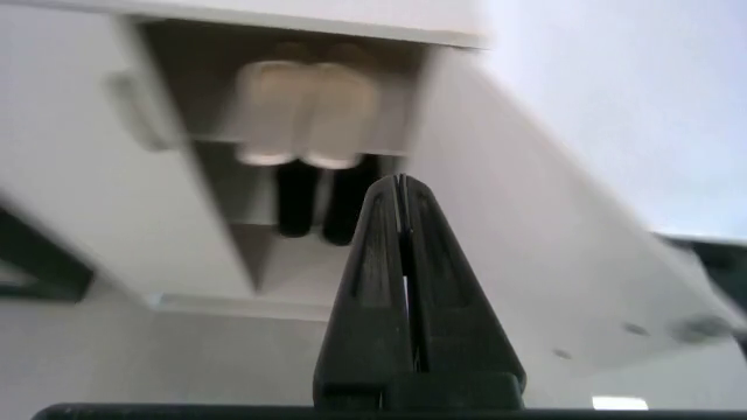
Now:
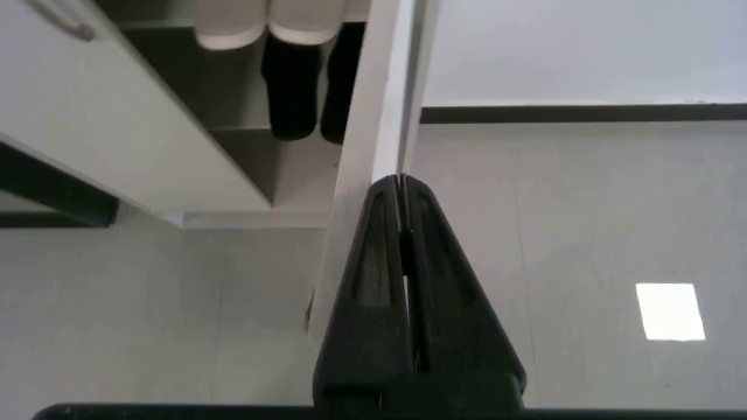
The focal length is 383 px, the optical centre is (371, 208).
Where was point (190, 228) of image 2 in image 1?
[165, 310]
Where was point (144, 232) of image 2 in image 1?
[115, 312]
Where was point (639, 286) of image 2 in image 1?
[595, 399]
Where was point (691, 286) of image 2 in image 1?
[643, 402]
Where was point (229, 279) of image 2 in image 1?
[198, 368]
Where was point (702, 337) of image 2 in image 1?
out of view
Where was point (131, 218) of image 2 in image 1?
[103, 296]
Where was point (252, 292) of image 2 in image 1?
[221, 384]
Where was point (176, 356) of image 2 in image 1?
out of view
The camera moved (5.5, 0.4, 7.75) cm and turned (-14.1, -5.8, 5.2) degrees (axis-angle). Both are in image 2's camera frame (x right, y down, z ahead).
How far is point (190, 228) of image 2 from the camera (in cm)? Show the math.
Match in image 1: (165, 310)
Lens distortion: small
With the camera's turn undone = (165, 310) rotated by (14.1, 5.8, -5.2) degrees = (224, 226)
Disparity in x = 224 − 190 = 34 px
Pixels from centre = 224 − 371 = -147 px
Depth = (focal length × move right − pixels from centre × move ahead) / disparity = (383 × 5.5 − (-147) × 7.75) / 34 = (2106.5 − (-1139.25)) / 34 = 3245.75 / 34 = 95.5 cm
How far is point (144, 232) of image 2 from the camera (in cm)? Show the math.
Match in image 1: (115, 312)
Lens distortion: small
With the camera's turn undone = (115, 312) rotated by (14.1, 5.8, -5.2) degrees = (182, 231)
Disparity in x = 182 − 144 = 38 px
Pixels from centre = 182 − 371 = -189 px
Depth = (focal length × move right − pixels from centre × move ahead) / disparity = (383 × 5.5 − (-189) × 7.75) / 38 = (2106.5 − (-1464.75)) / 38 = 3571.25 / 38 = 94.0 cm
